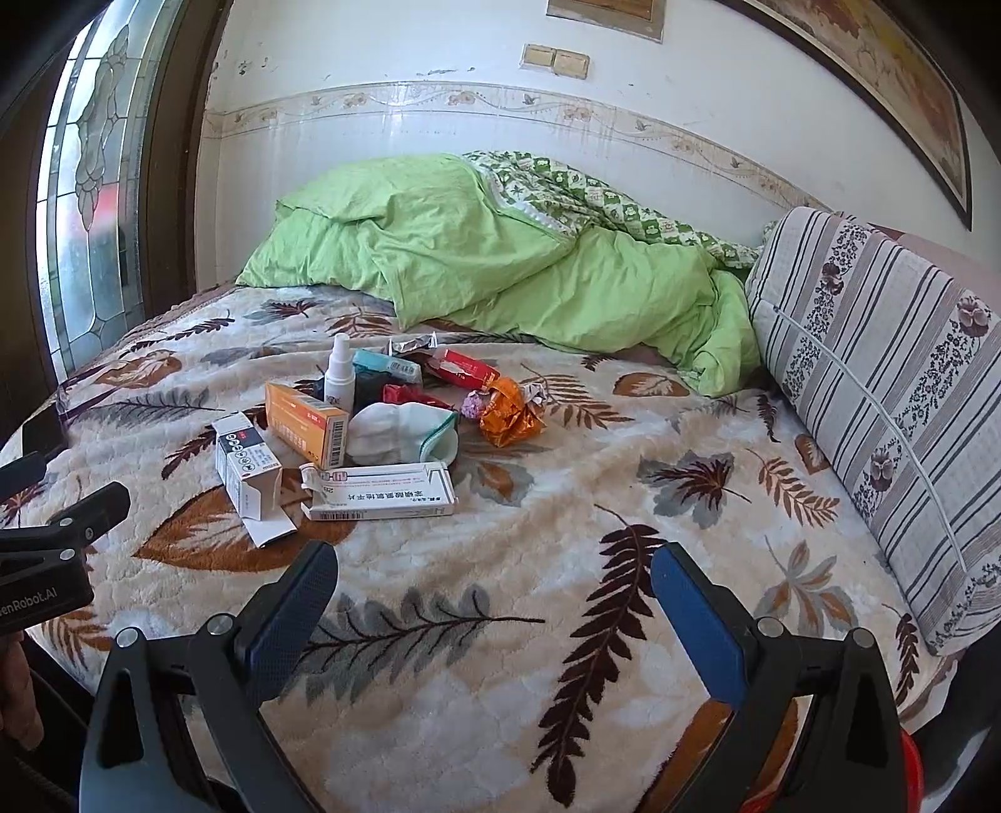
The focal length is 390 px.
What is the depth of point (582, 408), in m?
0.462
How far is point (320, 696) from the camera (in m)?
0.152
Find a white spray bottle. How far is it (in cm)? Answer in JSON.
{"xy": [338, 379], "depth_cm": 32.7}
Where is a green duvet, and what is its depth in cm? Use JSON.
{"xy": [488, 241], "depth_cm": 62.2}
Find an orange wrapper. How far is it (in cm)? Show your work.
Pixel: (508, 421)
Edge pixels: (488, 385), (520, 440)
Apparent span = √((520 − 488)² + (440 − 385)²) = 64 px
Physical span ≈ 6.4 cm
Depth = focal length × physical span / apparent span = 390 × 6.4 / 64 = 39.0 cm
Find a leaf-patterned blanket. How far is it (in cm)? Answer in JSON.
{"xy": [495, 656], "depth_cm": 19.3}
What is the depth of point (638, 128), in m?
0.713
